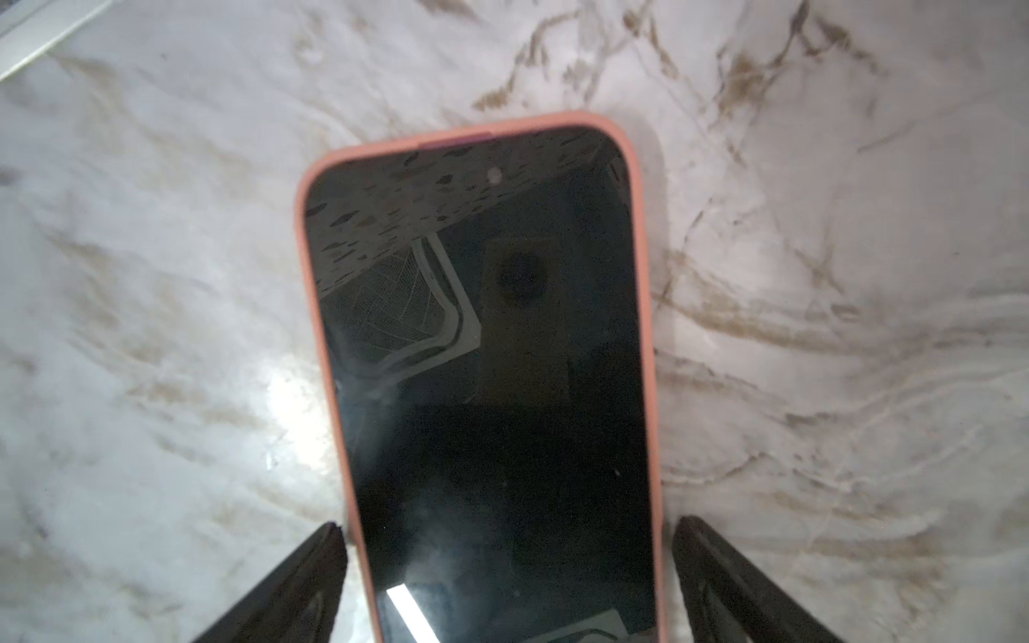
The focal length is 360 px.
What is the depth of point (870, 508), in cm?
9.4
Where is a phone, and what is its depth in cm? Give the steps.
Position in the image: (473, 242)
Opposite edges: (329, 400), (653, 373)
Size in pixels = sqrt((653 - 329)^2 + (400 - 373)^2) = 325 px
Physical size ≈ 7.6 cm
Depth = focal length * physical size / size in pixels = 360 * 7.6 / 325 = 8.4 cm
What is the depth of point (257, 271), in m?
0.093
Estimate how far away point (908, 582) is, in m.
0.096
